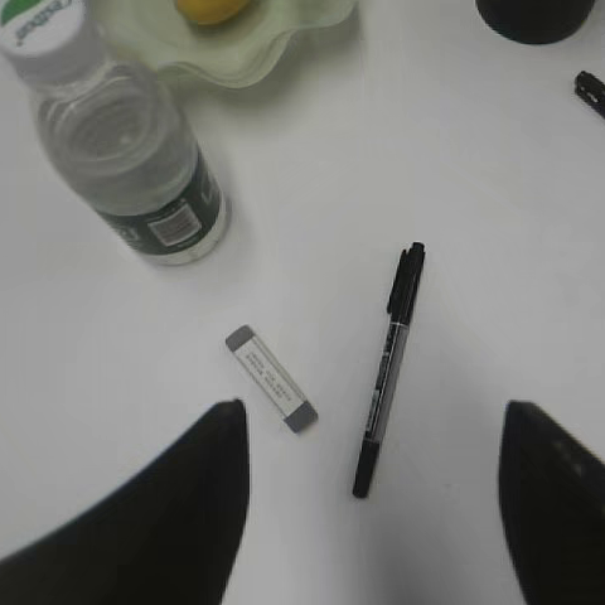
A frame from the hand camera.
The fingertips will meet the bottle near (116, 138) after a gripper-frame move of 10.0 cm to the left, 3.6 cm up and 15.1 cm forward.
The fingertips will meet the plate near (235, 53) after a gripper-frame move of 8.1 cm to the left, 6.5 cm up and 30.9 cm forward.
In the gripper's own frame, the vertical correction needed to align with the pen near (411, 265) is 4.5 cm down.
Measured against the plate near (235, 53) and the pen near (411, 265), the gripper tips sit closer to the pen.
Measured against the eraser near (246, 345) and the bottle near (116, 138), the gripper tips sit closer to the bottle.
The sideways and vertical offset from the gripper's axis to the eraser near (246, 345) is 6.5 cm to the left and 8.1 cm down.
